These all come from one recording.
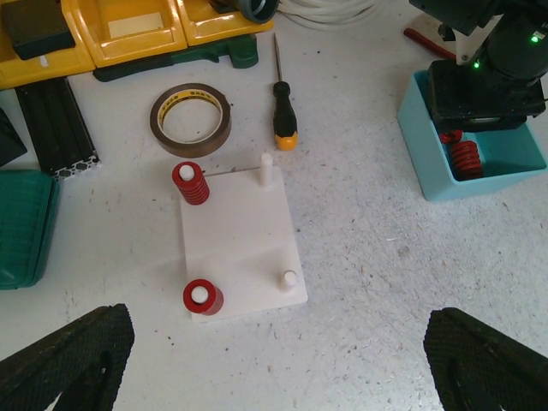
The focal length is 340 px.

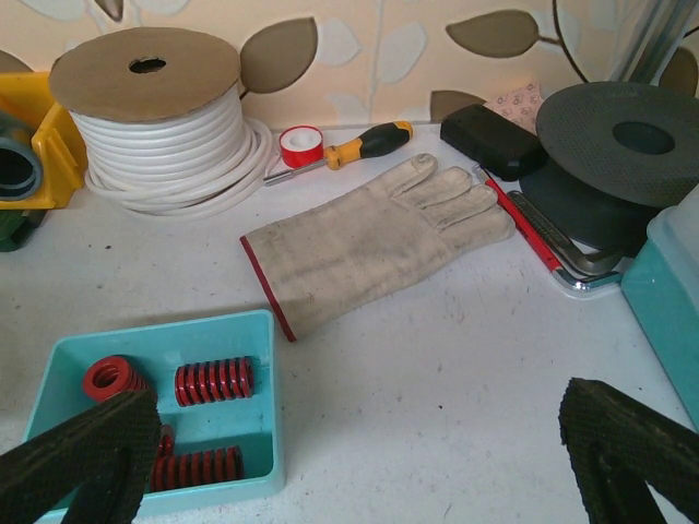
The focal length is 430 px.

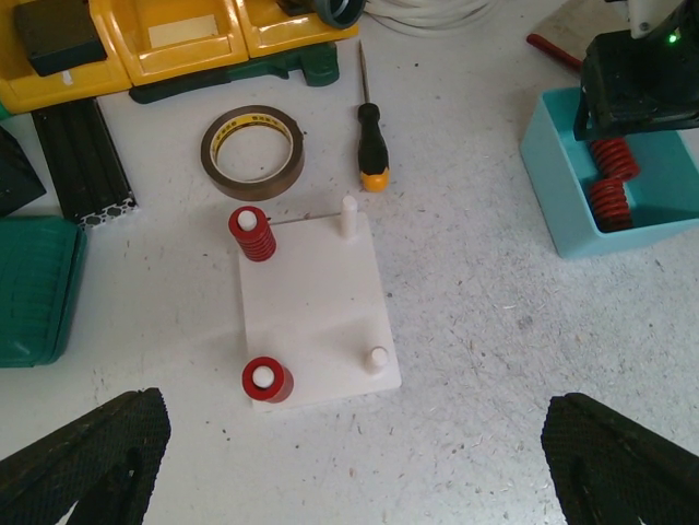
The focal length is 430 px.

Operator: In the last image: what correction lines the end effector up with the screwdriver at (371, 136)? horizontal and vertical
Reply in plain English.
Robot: It needs 9 millimetres to the right and 9 millimetres up.
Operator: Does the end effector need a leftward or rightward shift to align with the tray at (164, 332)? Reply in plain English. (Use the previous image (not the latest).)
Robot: Confirmed: left.
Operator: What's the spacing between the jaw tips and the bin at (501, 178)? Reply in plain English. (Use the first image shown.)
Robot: Something like 338 millimetres.
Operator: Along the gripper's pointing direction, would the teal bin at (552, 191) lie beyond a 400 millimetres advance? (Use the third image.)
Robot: nope
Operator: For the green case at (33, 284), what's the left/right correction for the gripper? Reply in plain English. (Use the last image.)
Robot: Best guess: 259 millimetres to the left.
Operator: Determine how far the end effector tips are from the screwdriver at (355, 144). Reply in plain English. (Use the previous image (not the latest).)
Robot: I estimate 414 millimetres.
